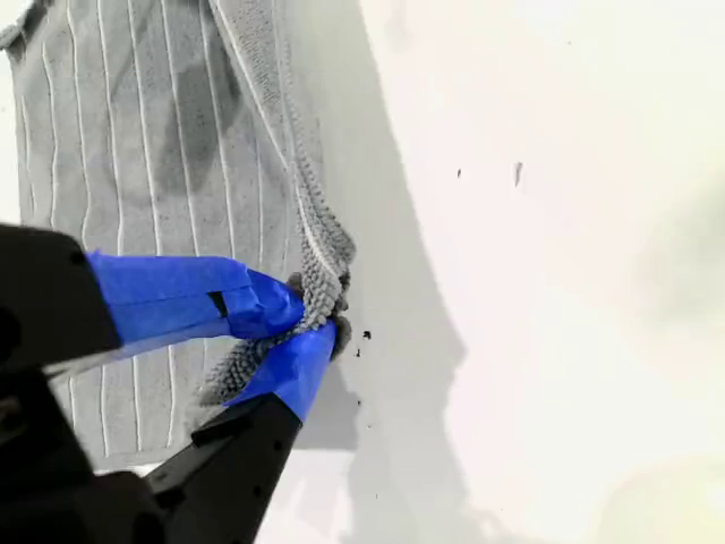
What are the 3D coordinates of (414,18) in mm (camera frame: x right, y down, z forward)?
(19, -102, 207)

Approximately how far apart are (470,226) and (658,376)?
0.081 metres

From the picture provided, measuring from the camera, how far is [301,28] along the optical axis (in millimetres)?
233

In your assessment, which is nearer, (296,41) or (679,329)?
(679,329)

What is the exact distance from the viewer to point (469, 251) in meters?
0.199

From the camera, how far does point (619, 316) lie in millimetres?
172

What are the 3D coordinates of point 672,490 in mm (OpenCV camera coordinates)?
(97, 70, 163)

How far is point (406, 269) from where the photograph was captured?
8.23 inches

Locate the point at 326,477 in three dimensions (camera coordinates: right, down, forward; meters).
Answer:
(-0.017, 0.087, 0.215)

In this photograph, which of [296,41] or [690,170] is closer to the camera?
[690,170]

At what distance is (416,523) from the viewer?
19.7cm

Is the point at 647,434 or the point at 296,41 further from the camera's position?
the point at 296,41

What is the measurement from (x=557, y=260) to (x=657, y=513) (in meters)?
0.087

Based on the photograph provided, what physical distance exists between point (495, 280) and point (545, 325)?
0.024m

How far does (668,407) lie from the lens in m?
0.165

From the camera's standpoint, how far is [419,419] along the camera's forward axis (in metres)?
0.201

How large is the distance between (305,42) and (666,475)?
8.64 inches

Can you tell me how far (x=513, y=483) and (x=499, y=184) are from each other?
0.356 ft

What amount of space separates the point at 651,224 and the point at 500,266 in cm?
5.1

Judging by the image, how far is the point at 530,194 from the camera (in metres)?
0.186

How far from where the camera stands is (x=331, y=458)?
0.215 meters
